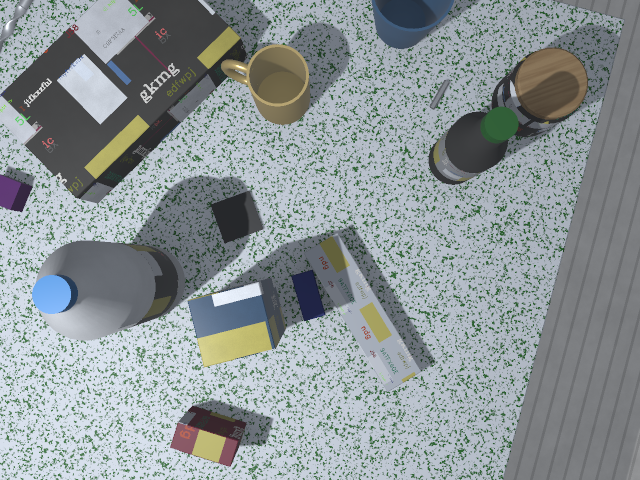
The mug at (275,82) vs the bottle at (106,287), which is nearer the lens? Answer in JSON. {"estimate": "bottle"}
Work out how far the box at (237,321) is from the camera's viewpoint. In millimeters, please. Answer in JSON. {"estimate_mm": 655}
What distance is the block at (308,295) from the camera at (millimeters)? Answer in JSON. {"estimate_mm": 836}
Determine whether the spot at pixel (159,75) is positioned at a distance of less than 1400 mm from the camera. Answer in JSON. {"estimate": true}
How far is the box at (237,321) to the block at (308,295) (millimeters)? Answer in JSON. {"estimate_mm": 191}
